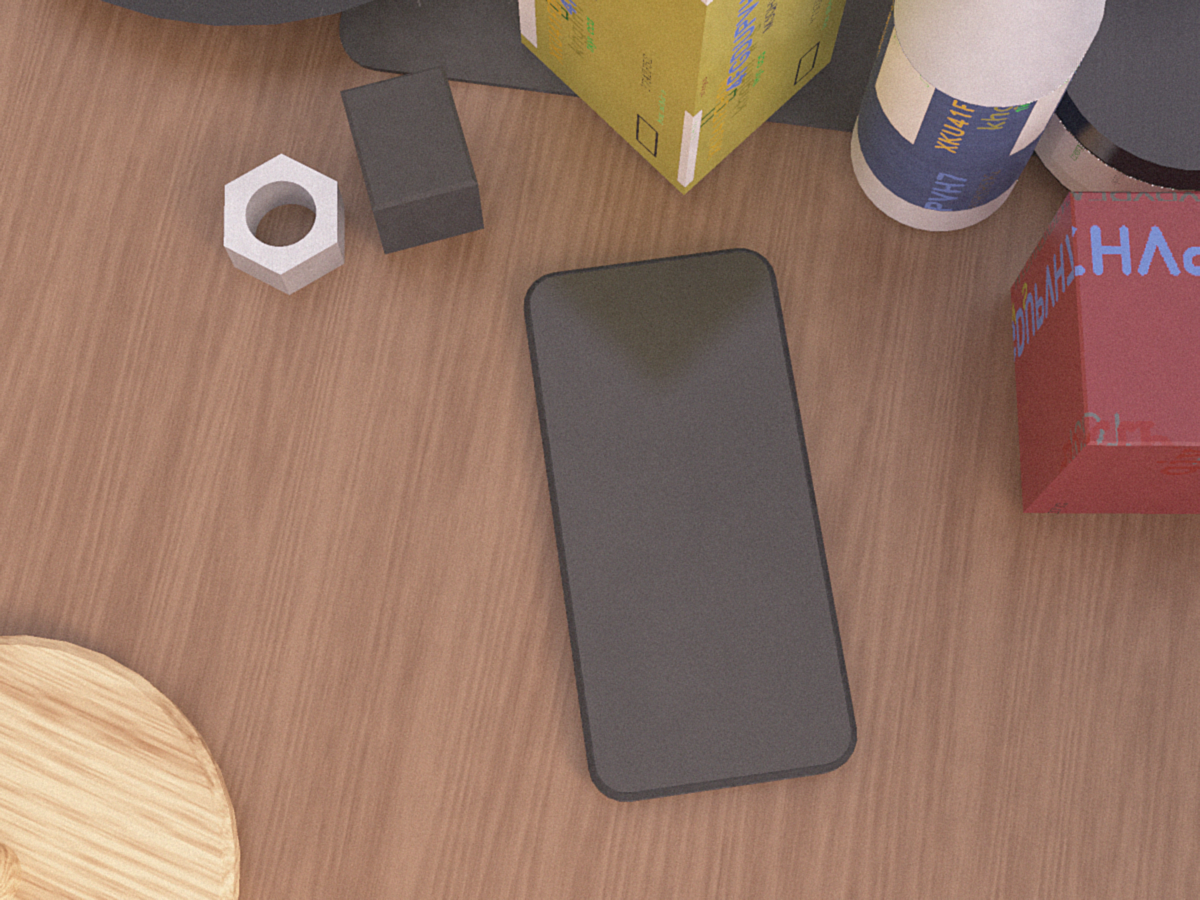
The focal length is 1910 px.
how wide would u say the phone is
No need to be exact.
73 mm
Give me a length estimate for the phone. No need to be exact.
152 mm
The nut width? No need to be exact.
36 mm
